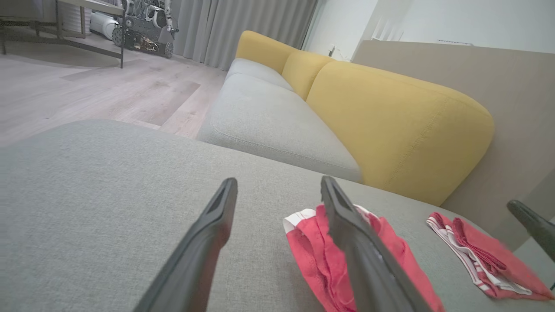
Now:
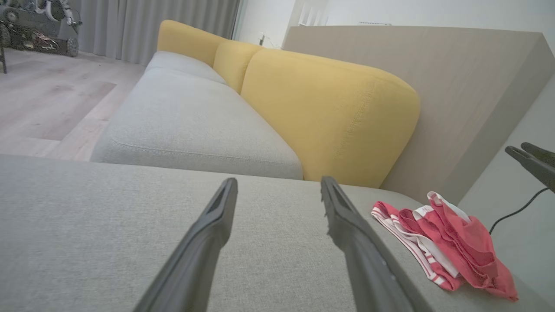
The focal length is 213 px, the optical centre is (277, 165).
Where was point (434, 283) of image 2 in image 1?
[479, 289]
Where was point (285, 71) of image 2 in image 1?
[354, 84]
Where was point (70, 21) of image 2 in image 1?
[170, 29]
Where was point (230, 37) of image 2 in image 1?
[300, 47]
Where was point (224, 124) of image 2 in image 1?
[296, 126]
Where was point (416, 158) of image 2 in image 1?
[484, 182]
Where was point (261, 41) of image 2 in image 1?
[330, 53]
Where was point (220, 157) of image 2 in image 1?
[292, 154]
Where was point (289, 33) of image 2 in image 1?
[360, 47]
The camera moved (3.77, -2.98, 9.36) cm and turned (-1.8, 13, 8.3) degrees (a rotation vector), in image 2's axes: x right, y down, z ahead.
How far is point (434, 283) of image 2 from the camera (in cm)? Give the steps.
Match in image 1: (479, 289)
Lens distortion: too large to triangulate
Depth: about 29.9 cm
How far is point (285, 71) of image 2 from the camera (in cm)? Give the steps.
Match in image 1: (354, 84)
Lens distortion: small
Corrected for the turn = (354, 84) rotated by (1.8, -13, -8.3) degrees = (291, 74)
Parallax in x = 291 - 285 = 6 px, too small to triangulate
Depth: about 97.7 cm
